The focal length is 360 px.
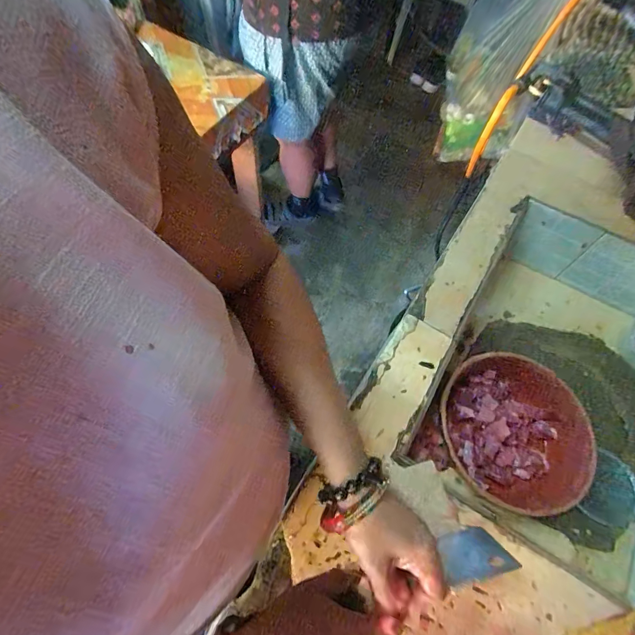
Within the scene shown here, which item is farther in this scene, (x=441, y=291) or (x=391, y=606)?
(x=441, y=291)

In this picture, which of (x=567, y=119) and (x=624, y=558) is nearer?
(x=624, y=558)

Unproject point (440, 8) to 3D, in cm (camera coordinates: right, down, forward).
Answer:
(61.4, -155.2, 172.8)

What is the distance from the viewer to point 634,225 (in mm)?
570

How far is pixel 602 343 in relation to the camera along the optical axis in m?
0.64

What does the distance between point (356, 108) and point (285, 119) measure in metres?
1.38

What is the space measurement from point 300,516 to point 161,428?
12.01 inches

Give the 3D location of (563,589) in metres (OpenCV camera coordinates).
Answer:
(0.258, 0.284, 0.389)

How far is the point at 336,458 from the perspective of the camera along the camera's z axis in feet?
1.03

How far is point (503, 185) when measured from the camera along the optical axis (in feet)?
1.98

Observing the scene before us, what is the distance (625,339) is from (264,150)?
3.637 feet

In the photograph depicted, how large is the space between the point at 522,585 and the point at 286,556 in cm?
24.9

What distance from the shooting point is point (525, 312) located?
65.4 cm

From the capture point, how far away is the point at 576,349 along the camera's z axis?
2.081 feet

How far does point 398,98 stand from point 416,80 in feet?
0.62

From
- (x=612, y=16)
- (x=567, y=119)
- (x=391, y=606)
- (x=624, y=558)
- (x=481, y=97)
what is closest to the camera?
(x=391, y=606)

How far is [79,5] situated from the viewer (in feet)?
0.38

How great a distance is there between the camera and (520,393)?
1.893 feet

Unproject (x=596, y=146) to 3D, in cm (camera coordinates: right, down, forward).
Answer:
(49.7, -30.6, 62.9)

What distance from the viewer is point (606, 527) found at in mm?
535

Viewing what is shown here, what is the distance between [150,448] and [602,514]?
0.67 metres

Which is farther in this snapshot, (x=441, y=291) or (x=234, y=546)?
(x=441, y=291)

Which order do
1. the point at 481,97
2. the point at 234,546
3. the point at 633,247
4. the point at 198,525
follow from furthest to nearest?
1. the point at 481,97
2. the point at 633,247
3. the point at 234,546
4. the point at 198,525
